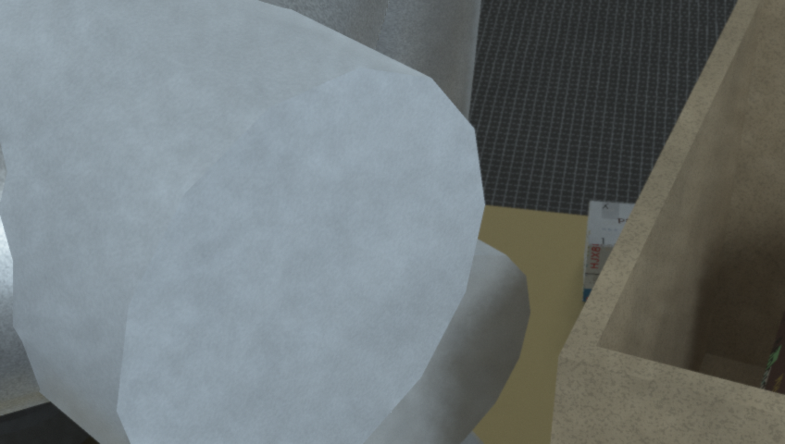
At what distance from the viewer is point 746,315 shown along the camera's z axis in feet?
2.538

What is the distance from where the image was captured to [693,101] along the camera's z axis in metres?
0.587

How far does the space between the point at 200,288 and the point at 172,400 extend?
2.4cm

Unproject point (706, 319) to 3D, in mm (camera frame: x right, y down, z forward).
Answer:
(163, 51, 762)

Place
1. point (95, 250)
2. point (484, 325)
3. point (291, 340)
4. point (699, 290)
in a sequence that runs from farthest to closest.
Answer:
point (699, 290)
point (484, 325)
point (291, 340)
point (95, 250)

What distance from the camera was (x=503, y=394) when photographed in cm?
77.2

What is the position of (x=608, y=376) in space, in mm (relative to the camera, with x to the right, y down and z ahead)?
(66, 47, 451)

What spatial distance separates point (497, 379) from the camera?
618mm

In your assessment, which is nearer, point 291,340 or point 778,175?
point 291,340

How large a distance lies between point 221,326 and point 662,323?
1.154 feet

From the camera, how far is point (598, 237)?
0.820 metres

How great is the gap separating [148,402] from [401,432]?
1.042ft

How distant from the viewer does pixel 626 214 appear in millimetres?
840

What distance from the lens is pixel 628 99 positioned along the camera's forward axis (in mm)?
2641

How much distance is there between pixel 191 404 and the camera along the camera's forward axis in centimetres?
28.0

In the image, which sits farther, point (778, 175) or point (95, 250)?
point (778, 175)

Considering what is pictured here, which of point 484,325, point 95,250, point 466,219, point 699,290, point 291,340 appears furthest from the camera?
point 699,290

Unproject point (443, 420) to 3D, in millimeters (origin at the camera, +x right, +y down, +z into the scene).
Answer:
(21, 81, 600)

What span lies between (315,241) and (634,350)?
0.279 meters

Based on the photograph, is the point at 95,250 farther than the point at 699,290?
No

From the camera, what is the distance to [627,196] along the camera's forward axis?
2.380 metres

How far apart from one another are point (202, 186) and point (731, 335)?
1.879ft

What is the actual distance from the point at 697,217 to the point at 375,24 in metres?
0.317
